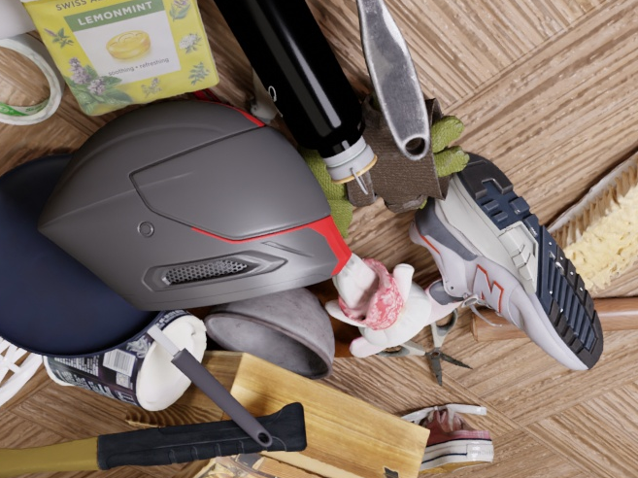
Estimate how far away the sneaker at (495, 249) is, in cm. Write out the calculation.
Opposite edges: (451, 176), (593, 367)
Real size across the line of sight ~ 23.7 cm
Size in pixels = sqrt((593 - 451)**2 + (367 - 176)**2) = 238 px
Focal length ~ 890 px
Distance = focal length * real size / size in pixels = 890 * 23.7 / 238 = 88.6 cm
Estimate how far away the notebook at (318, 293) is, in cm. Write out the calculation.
Opposite edges: (191, 310), (351, 355)
Real size across the line of sight ~ 19.1 cm
Size in pixels = sqrt((351 - 191)**2 + (355 - 310)**2) = 166 px
Distance = focal length * real size / size in pixels = 890 * 19.1 / 166 = 102.4 cm
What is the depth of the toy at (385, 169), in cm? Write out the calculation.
Opposite edges: (321, 189), (462, 121)
Real size across the line of sight ~ 14.1 cm
Size in pixels = sqrt((462 - 321)**2 + (189 - 121)**2) = 157 px
Distance = focal length * real size / size in pixels = 890 * 14.1 / 157 = 79.9 cm
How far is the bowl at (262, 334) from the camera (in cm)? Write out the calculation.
Opposite edges: (205, 316), (333, 361)
Real size across the line of sight ~ 14.5 cm
Size in pixels = sqrt((333 - 205)**2 + (361 - 316)**2) = 136 px
Distance = focal length * real size / size in pixels = 890 * 14.5 / 136 = 94.9 cm
